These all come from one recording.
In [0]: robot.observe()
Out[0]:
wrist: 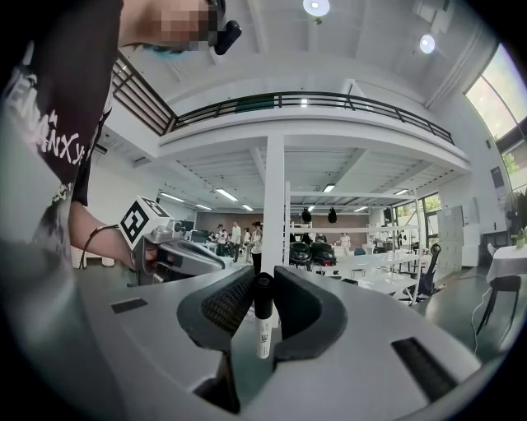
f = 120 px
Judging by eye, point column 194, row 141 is 1.86 m from the camera.
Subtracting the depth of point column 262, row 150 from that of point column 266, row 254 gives -0.98 m.
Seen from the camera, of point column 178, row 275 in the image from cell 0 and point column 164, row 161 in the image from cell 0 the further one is point column 164, row 161 in the image from cell 0.
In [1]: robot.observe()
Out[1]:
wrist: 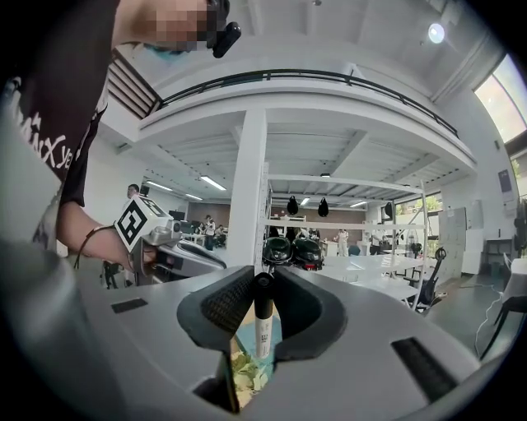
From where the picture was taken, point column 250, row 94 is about 1.26 m away.
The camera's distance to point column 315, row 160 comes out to 2.64 m.
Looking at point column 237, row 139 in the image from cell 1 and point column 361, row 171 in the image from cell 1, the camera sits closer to point column 237, row 139 in the image from cell 1.
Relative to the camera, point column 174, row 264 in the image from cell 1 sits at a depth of 0.16 m.
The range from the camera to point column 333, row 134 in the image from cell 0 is 1.41 m.
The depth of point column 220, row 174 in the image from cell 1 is 3.90 m.
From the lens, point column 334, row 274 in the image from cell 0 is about 1.78 m away.
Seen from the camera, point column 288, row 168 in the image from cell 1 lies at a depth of 3.17 m.
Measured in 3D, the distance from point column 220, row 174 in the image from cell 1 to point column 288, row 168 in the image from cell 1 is 2.22 m.
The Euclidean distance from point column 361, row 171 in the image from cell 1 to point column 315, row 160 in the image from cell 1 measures 1.37 m.
